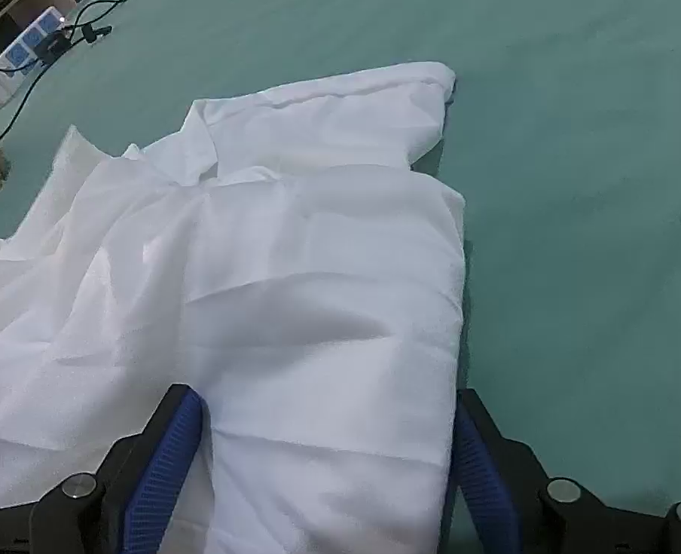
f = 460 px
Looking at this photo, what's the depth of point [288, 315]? Approx. 4.6 inches.
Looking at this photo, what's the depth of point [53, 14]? Approx. 22.6 inches.
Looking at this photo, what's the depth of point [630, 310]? Approx. 4.4 inches.
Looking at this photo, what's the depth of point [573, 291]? Approx. 4.8 inches.
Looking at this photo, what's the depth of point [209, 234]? Approx. 5.4 inches.
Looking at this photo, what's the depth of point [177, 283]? Approx. 5.1 inches.
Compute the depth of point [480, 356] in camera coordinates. Approx. 4.9 inches.
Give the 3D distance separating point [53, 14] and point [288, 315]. Approx. 31.2 inches.
